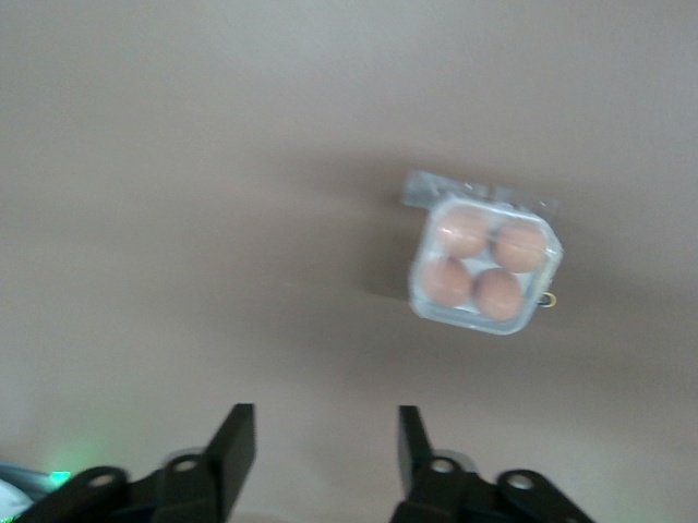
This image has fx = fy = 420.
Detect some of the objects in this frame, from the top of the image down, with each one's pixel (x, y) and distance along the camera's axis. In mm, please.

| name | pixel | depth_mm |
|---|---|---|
| brown egg | [464, 232] | 335 |
| brown egg | [519, 246] | 329 |
| clear plastic egg carton | [482, 263] | 361 |
| brown egg | [446, 282] | 352 |
| brown egg | [498, 293] | 354 |

